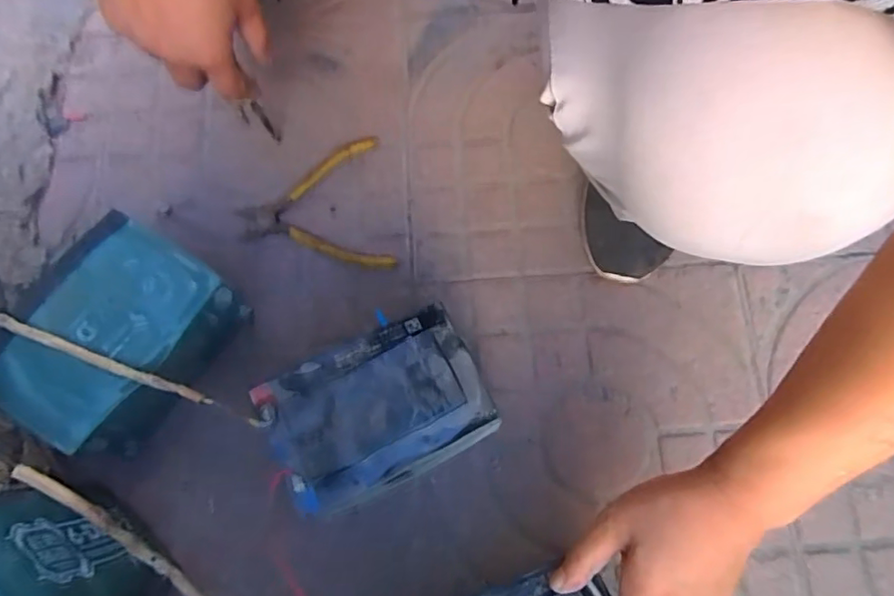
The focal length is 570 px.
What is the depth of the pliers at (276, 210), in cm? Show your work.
Edges: (239, 212), (397, 263)
Physical size parallel to the image plane: about 15.6 cm
Size in the image = sqrt((397 - 239)^2 + (263 - 212)^2) = 166 px
Depth = focal length * physical size / size in the image = 570 * 15.6 / 166 = 53.6 cm
